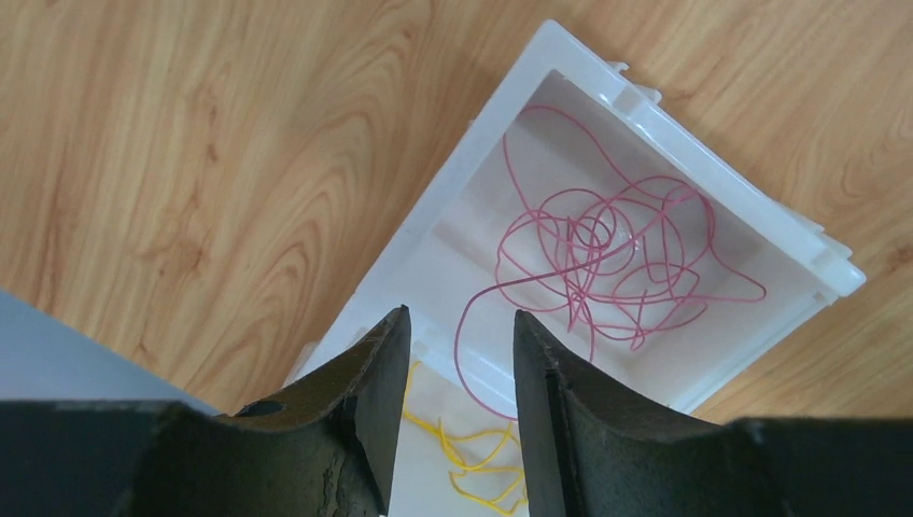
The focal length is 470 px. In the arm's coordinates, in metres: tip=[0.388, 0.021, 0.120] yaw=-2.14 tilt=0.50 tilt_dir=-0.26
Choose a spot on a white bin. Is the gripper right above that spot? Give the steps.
White bin: pixel (429, 271)
Going straight down, the gripper lands at: (494, 215)
Error right in the image ≈ -0.035 m
Error up in the image ≈ -0.036 m
Image right, in the arm's axes = (cos(yaw), sin(yaw)) = (cos(-2.14), sin(-2.14)) = (-0.539, -0.842)
Image up, in the arm's axes = (-sin(yaw), cos(yaw)) = (0.842, -0.539)
Move = error right × image right + error up × image up = -0.035 × (-0.539, -0.842) + (-0.036) × (0.842, -0.539) = (-0.011, 0.049) m
Goal = tip + move = (0.388, 0.021) + (-0.011, 0.049) = (0.377, 0.070) m
Distance to move = √((-0.011)² + 0.049²) = 0.050 m
Lined up (within 0.02 m)? 0.050 ≥ 0.02, so no
